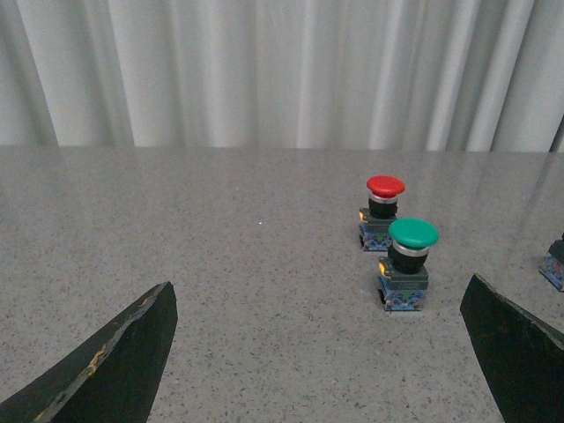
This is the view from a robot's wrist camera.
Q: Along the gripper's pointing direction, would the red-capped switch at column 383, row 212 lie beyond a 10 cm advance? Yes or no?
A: yes
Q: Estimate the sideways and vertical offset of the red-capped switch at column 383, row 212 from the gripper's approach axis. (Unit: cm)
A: right: 9.5 cm / down: 10.6 cm
